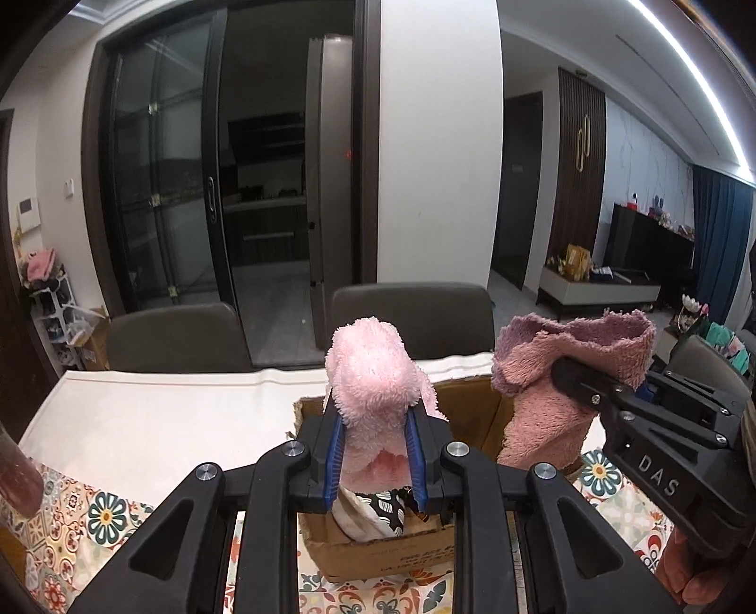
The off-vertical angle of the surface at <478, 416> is 1 deg.
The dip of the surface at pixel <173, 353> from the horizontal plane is 67 deg.
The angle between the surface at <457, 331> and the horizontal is 64 deg.
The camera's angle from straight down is 64 deg.
